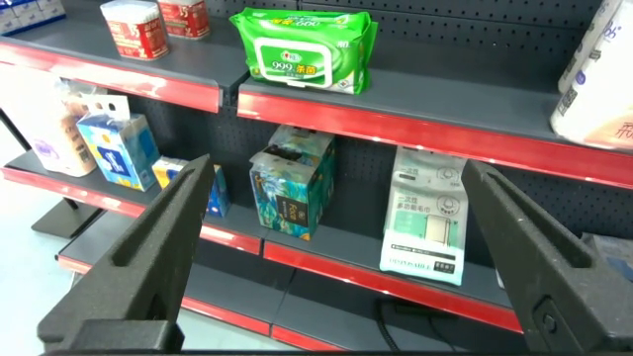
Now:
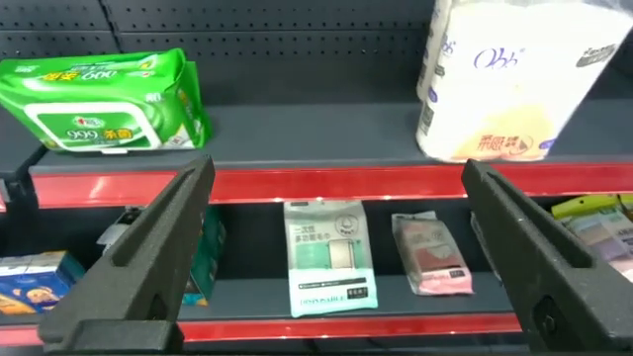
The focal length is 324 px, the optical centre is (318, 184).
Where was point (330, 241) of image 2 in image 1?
[429, 215]
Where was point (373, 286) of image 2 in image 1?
[460, 266]
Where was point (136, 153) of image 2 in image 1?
[310, 89]
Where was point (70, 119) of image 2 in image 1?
[280, 52]
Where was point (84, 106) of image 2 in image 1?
[293, 43]
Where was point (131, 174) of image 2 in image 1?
[305, 102]
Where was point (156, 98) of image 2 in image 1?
[345, 45]
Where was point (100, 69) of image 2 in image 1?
[307, 20]
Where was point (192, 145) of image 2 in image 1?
[352, 91]
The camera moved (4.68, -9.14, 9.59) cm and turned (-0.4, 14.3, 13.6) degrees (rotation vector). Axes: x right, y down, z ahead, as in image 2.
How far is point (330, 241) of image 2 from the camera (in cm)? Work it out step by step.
In image 1: (429, 215)
Lens distortion: small
With the camera's turn undone = (429, 215) rotated by (0.4, -14.3, -13.6) degrees = (348, 195)
Shift in y = 195 - 241 = -46 px
Pixels from centre = 195 - 184 = 11 px
Depth = (focal length * move down - pixels from centre * move ahead) / shift = (324 * (-9.14) - 11 * 9.59) / (-46) = (-2961.36 - 105.49) / (-46) = -3066.85 / (-46) = 66.7 cm
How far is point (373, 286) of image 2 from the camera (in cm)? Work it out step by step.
In image 1: (460, 266)
Lens distortion: small
With the camera's turn undone = (460, 266) rotated by (0.4, -14.3, -13.6) degrees = (385, 234)
Shift in y = 234 - 286 = -52 px
Pixels from centre = 234 - 184 = 50 px
Depth = (focal length * move down - pixels from centre * move ahead) / shift = (324 * (-9.14) - 50 * 9.59) / (-52) = (-2961.36 - 479.5) / (-52) = -3440.86 / (-52) = 66.2 cm
